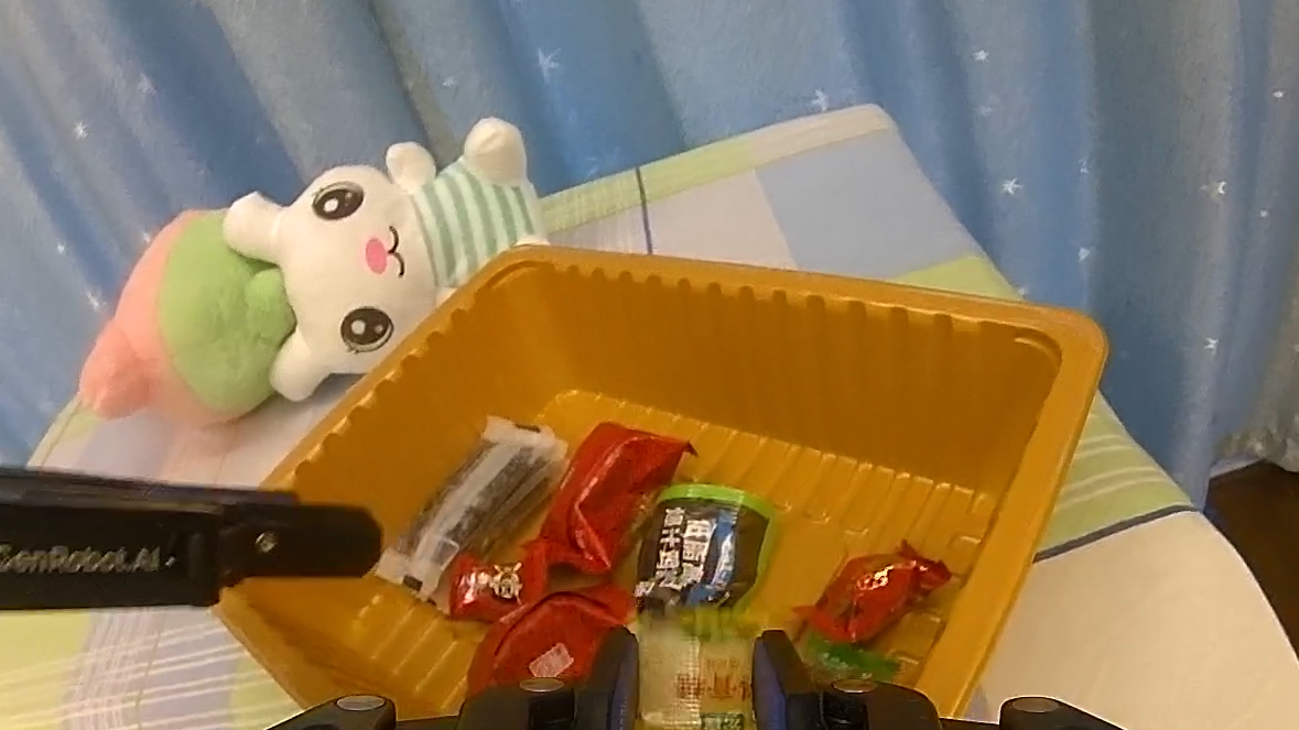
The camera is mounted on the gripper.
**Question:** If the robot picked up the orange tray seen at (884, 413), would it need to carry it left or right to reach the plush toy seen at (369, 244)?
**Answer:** Left

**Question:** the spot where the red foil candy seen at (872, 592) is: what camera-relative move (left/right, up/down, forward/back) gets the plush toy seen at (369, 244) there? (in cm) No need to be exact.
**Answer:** 23 cm right, 16 cm down, 18 cm back

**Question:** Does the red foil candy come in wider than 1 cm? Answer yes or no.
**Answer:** Yes

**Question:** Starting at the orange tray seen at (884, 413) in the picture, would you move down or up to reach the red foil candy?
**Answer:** Down

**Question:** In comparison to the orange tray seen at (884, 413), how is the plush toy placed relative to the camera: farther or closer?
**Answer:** Farther

